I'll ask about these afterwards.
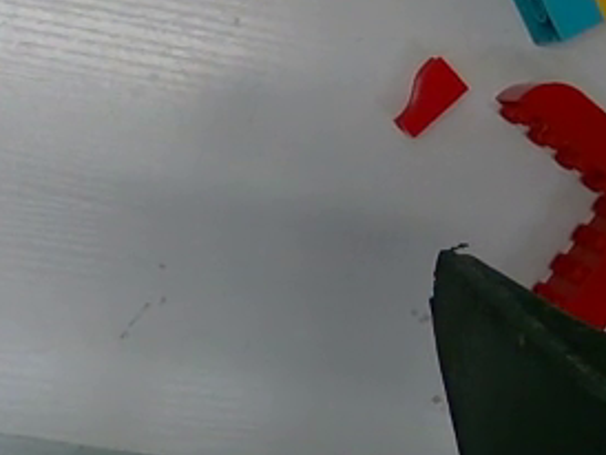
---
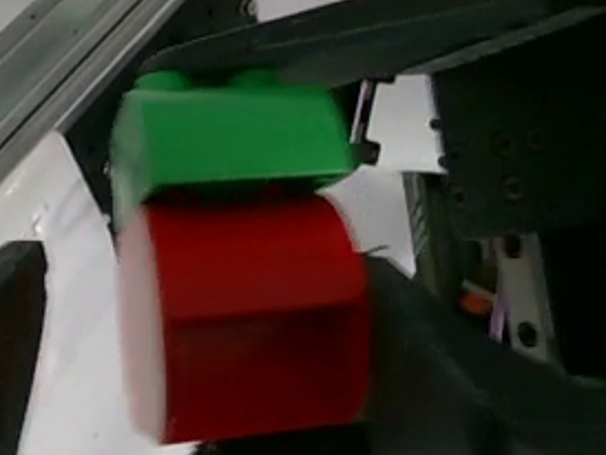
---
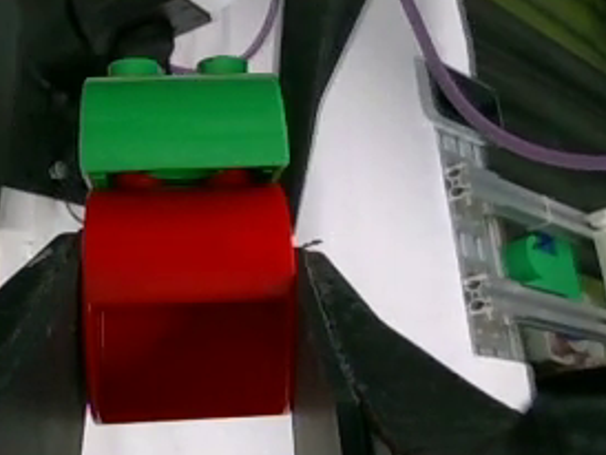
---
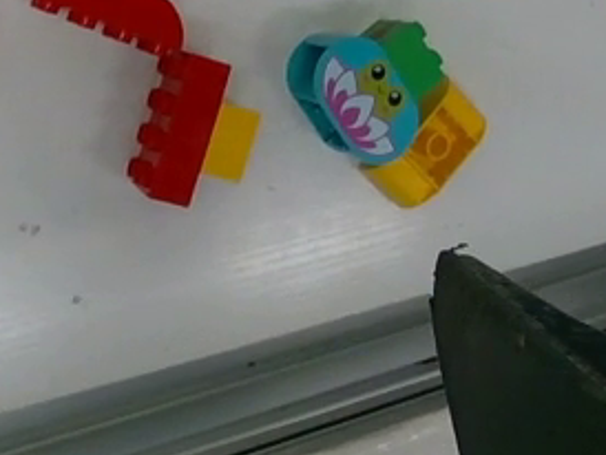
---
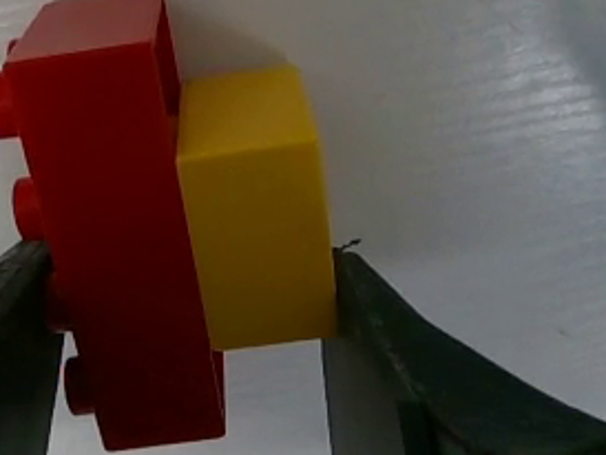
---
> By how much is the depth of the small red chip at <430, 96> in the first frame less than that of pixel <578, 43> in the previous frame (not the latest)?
9.5 cm
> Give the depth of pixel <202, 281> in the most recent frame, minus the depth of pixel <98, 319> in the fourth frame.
-27.5 cm
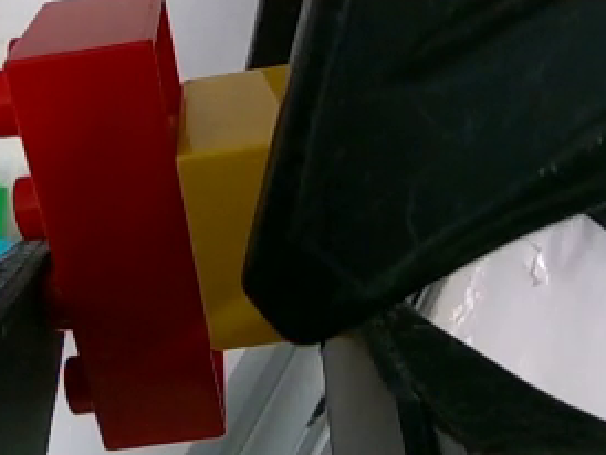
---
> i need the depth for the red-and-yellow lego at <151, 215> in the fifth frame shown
11.8 cm
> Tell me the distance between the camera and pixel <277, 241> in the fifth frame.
12.1 cm
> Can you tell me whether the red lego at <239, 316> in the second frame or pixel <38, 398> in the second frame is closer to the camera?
the red lego at <239, 316> in the second frame
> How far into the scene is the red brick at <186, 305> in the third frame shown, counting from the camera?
13.0 cm
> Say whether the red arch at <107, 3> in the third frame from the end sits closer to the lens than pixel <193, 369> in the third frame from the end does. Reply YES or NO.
YES
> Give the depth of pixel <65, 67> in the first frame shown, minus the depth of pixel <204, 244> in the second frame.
23.8 cm
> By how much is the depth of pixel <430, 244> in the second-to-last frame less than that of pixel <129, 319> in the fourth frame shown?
24.4 cm
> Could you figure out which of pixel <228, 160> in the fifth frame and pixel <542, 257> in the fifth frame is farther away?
pixel <542, 257> in the fifth frame
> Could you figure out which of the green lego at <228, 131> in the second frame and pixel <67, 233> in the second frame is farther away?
pixel <67, 233> in the second frame
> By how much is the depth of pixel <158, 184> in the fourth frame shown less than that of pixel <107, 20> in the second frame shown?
16.3 cm
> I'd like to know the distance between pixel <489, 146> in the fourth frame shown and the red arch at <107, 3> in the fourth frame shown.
22.2 cm
